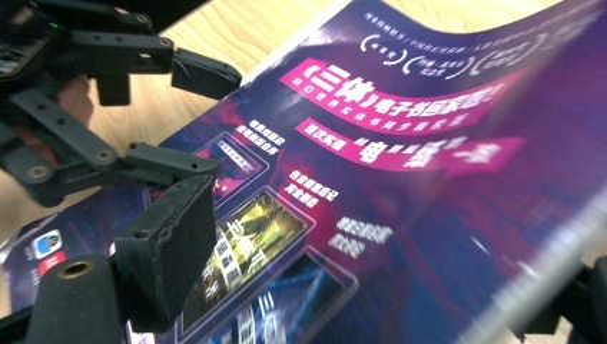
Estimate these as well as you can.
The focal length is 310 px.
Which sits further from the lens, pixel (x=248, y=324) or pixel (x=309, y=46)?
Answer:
pixel (x=309, y=46)
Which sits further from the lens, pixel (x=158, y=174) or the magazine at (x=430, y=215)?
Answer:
pixel (x=158, y=174)
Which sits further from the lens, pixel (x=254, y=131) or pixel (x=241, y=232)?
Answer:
pixel (x=254, y=131)
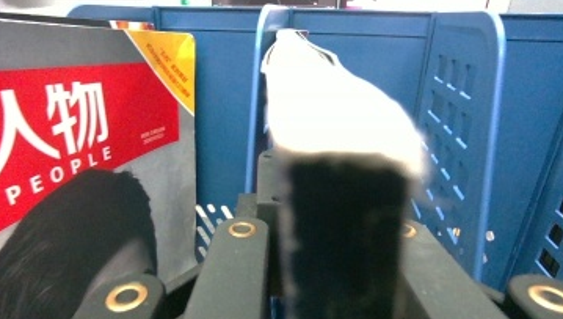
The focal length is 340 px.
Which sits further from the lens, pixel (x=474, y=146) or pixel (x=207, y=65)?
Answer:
pixel (x=207, y=65)
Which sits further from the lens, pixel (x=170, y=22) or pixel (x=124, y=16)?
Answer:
pixel (x=170, y=22)
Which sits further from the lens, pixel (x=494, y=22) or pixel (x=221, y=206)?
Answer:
pixel (x=221, y=206)
